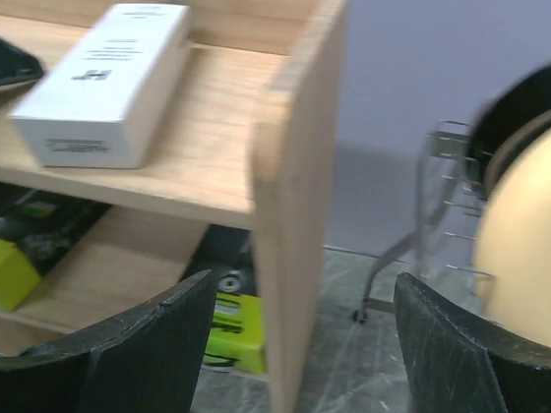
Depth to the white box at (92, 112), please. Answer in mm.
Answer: 200
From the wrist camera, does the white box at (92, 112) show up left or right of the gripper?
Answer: left
